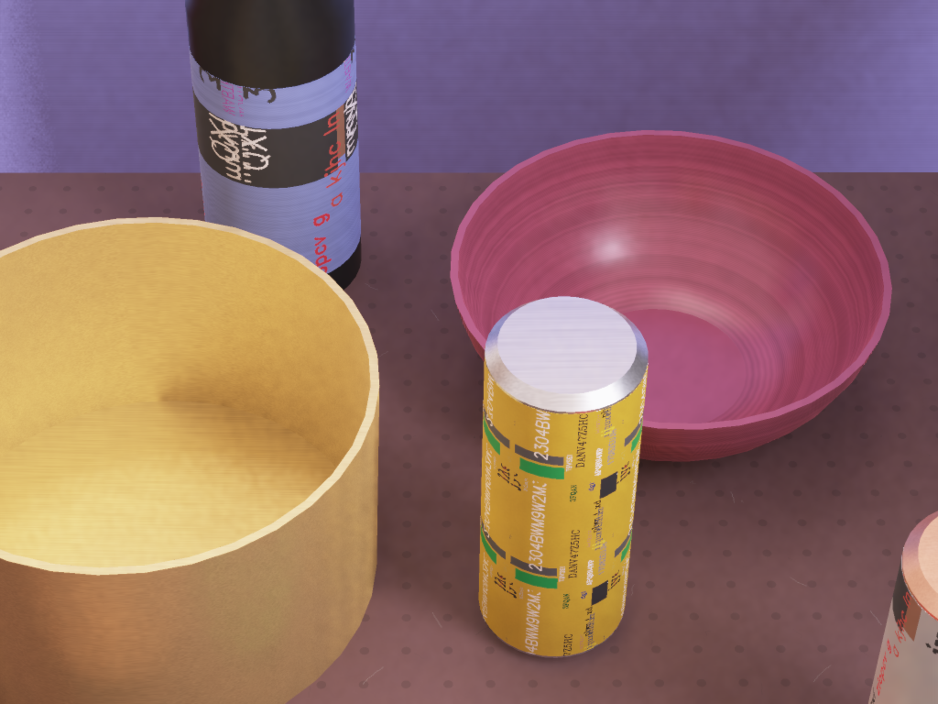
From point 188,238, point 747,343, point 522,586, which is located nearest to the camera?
point 522,586

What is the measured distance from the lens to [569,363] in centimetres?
71.8

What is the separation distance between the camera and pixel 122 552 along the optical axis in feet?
2.719

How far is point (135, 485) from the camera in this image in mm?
852

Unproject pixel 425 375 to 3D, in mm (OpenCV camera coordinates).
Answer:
(-17, 9, 902)

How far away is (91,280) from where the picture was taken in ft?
2.743

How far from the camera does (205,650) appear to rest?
74.1 centimetres

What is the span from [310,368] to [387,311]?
0.094m

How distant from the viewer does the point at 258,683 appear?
2.519 ft

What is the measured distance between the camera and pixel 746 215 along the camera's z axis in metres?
0.925

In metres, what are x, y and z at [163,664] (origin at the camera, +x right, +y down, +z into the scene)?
(-0.101, 0.103, 0.740)

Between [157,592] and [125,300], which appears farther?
[125,300]

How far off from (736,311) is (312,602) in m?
0.251

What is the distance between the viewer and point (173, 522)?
840mm

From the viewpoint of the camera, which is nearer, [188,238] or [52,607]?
[52,607]

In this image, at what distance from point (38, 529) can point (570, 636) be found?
0.671 feet
